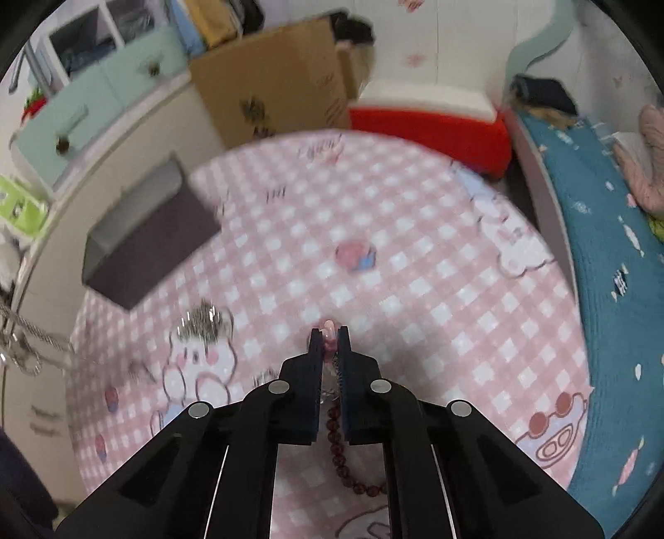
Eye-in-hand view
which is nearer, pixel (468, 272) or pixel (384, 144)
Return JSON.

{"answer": "pixel (468, 272)"}

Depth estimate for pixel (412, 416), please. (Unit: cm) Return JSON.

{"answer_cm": 6.4}

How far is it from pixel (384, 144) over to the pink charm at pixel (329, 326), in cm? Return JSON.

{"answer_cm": 20.9}

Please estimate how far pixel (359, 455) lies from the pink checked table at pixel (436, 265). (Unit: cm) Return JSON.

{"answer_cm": 14.0}

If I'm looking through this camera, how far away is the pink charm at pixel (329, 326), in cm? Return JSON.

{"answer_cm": 16.8}

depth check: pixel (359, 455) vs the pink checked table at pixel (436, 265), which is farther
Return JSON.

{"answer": "pink checked table at pixel (436, 265)"}

